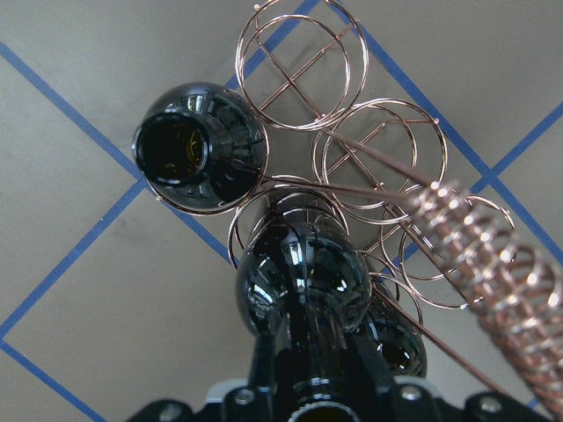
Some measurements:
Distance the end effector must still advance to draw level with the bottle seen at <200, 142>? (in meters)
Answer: about 0.045 m
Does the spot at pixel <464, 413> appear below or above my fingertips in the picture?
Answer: below
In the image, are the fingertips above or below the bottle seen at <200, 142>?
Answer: below
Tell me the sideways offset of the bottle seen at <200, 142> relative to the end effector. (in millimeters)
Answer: left: 52 mm
